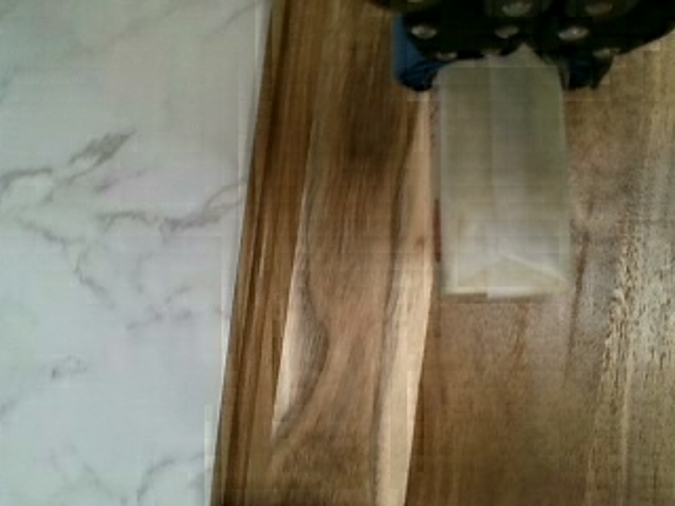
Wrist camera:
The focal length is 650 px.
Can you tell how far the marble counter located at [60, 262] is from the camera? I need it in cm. Roughly 34.6 cm.
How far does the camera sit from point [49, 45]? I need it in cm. Roughly 34.7 cm.
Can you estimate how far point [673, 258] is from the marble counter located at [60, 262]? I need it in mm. Roughly 293 mm.
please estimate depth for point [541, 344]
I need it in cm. Roughly 27.2 cm.
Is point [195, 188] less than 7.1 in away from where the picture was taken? No.
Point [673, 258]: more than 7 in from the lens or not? Yes.
